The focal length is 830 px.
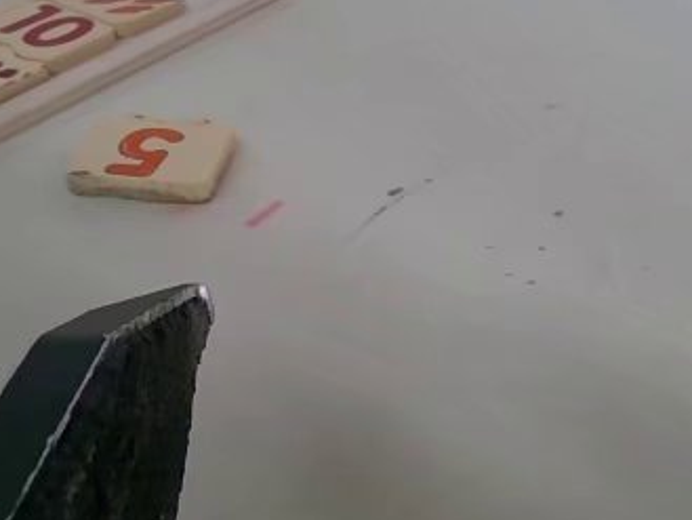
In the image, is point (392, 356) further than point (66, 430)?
Yes

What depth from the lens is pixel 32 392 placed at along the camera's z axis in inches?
2.73

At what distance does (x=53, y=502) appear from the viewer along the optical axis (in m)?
0.063

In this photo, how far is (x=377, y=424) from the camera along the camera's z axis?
141 mm

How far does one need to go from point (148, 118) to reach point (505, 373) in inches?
4.55

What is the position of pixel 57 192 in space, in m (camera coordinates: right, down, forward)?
(-0.067, -0.015, 0.195)

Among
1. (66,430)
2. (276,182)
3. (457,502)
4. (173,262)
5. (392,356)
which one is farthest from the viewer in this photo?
(276,182)

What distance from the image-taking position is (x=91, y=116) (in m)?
0.220

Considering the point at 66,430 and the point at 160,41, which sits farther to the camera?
the point at 160,41

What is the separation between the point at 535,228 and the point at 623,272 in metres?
0.023

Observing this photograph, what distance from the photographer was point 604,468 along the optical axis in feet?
0.435

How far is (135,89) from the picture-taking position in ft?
0.755

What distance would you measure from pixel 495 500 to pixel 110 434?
7.6 centimetres

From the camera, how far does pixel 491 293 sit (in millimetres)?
167

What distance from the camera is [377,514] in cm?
12.8

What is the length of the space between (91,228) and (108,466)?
12.0cm

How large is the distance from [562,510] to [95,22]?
0.199m

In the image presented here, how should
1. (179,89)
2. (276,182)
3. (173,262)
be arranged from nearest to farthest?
(173,262) → (276,182) → (179,89)

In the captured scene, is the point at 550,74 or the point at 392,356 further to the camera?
the point at 550,74

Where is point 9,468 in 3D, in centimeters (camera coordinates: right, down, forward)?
(-2.5, 1.6, 6.2)

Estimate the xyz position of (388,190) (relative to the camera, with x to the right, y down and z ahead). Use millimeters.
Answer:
(10, -16, 194)

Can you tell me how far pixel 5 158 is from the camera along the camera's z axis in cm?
20.5

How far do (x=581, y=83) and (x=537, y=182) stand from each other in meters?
0.053
